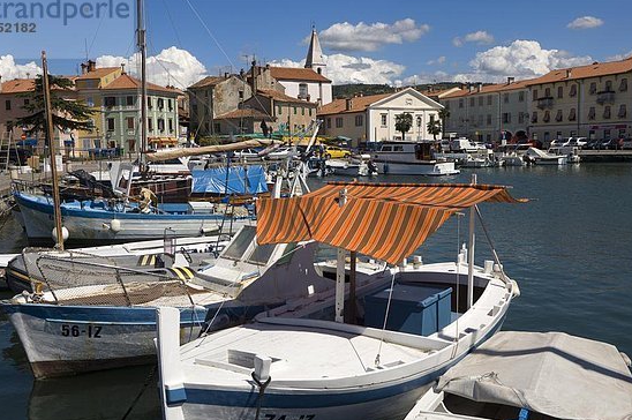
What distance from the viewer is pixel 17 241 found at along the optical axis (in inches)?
1139

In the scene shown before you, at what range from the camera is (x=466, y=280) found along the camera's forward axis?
13.2 meters

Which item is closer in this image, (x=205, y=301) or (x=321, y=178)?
(x=205, y=301)

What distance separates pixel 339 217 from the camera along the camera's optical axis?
32.1ft

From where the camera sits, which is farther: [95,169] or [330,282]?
[95,169]

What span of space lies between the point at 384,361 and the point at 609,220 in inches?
1082

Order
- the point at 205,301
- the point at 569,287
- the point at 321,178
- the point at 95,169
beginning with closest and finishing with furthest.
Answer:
the point at 205,301
the point at 569,287
the point at 95,169
the point at 321,178

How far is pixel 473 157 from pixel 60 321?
240 ft

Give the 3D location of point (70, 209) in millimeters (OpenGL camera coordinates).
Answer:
(-10516, 24, -26422)

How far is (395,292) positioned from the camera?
34.7 ft

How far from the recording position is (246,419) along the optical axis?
25.4 ft

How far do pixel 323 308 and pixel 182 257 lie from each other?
22.4 feet

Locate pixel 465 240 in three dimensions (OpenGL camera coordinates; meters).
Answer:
(6.57, -1.34, -27.38)

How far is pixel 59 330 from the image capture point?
11.5 meters

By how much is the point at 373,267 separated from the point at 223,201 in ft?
53.2

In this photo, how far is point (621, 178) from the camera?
2221 inches

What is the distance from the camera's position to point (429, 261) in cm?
2358

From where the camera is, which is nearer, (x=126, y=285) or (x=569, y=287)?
(x=126, y=285)

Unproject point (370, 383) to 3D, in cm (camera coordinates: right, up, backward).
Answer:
(72, -229, -820)

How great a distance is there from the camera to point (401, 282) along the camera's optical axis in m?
13.1

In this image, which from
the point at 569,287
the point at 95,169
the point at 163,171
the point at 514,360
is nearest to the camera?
the point at 514,360

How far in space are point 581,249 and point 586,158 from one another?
59975mm

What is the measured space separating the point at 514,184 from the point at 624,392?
162 feet
